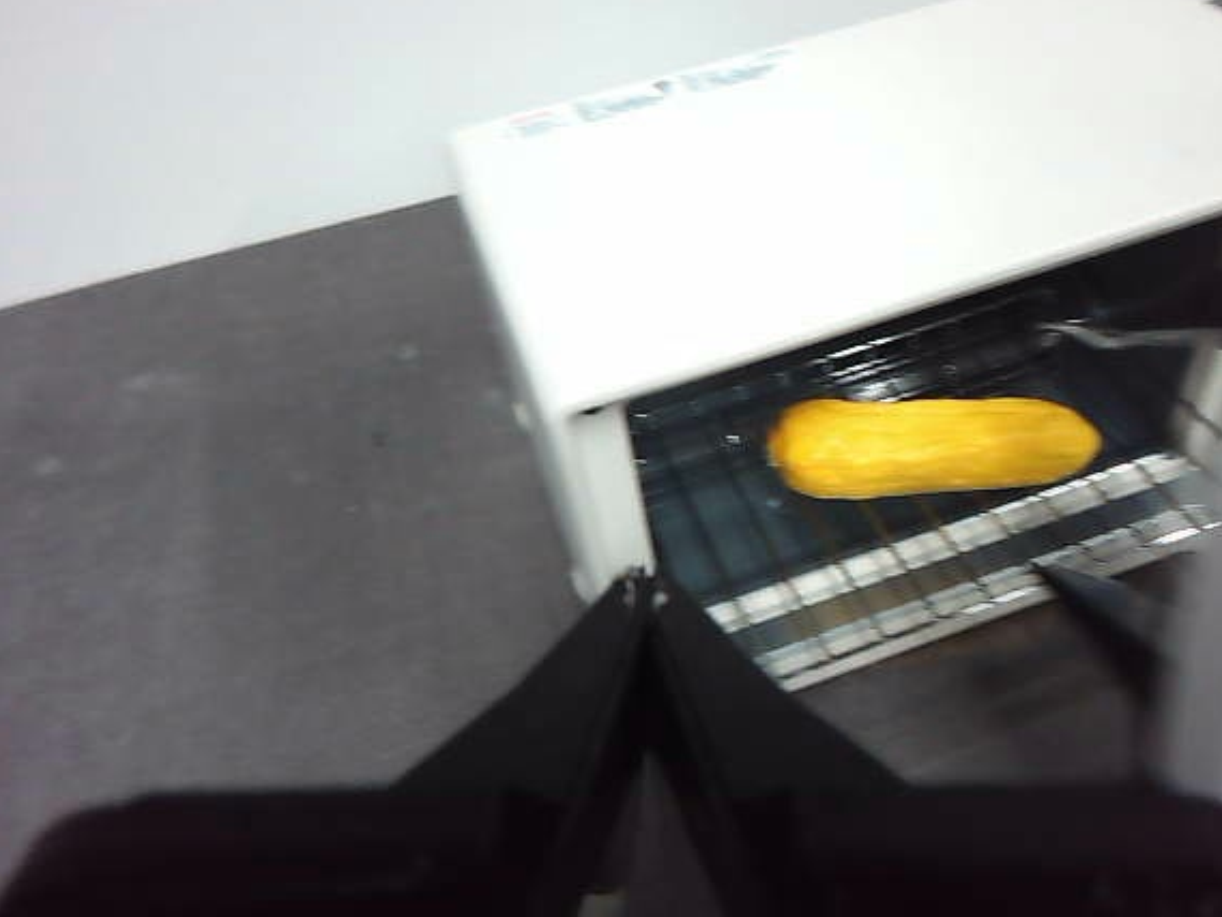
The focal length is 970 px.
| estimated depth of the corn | 15.4 inches. |
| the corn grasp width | 1.5 inches. |
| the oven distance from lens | 15.0 inches. |
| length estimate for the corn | 5.4 inches. |
